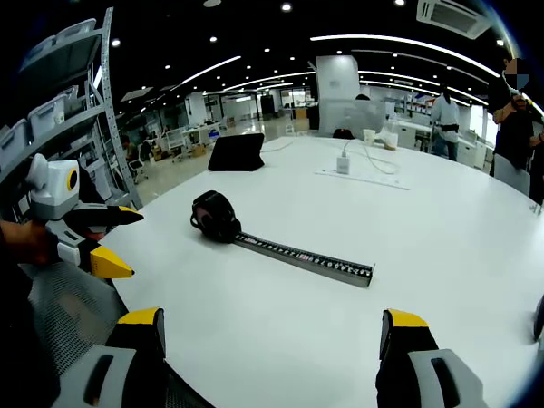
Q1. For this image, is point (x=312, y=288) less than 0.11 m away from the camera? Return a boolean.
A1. false

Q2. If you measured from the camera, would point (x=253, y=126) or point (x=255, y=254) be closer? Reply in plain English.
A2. Point (x=255, y=254) is closest.

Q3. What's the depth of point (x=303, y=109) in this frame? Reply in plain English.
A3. Around 5.29 m.

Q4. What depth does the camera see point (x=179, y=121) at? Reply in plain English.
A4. 5.18 m or so.

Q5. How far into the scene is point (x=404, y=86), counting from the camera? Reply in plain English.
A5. The depth is 4.30 m.

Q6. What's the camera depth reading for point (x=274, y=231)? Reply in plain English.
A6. 0.35 m.

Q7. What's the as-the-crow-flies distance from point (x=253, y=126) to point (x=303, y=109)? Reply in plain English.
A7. Estimated: 1.62 m.

